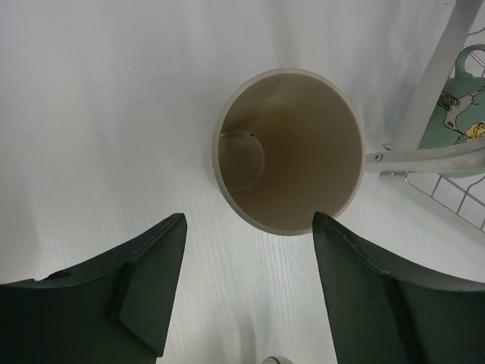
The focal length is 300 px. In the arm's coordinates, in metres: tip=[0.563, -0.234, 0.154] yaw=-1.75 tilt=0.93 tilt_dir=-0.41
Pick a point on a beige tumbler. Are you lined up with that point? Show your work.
Beige tumbler: at (288, 148)
Where the gripper would land if lowered straight down: (248, 220)
Offset right in the picture: about 0.056 m
Offset up in the picture: about 0.049 m
Picture right, in the arm's axes = (cos(yaw), sin(yaw)) = (cos(-1.75), sin(-1.75)) = (-0.178, -0.984)
Picture up, in the arm's axes = (-sin(yaw), cos(yaw)) = (0.984, -0.178)
Move = offset right * picture right + offset up * picture up = 0.056 * (-0.178, -0.984) + 0.049 * (0.984, -0.178) = (0.038, -0.064) m
Target = tip + move = (0.563, -0.234) + (0.038, -0.064) = (0.601, -0.298) m
Distance to move = sqrt(0.038^2 + (-0.064)^2) = 0.074 m
Lined up (within 0.02 m)? 0.074 >= 0.02, so no
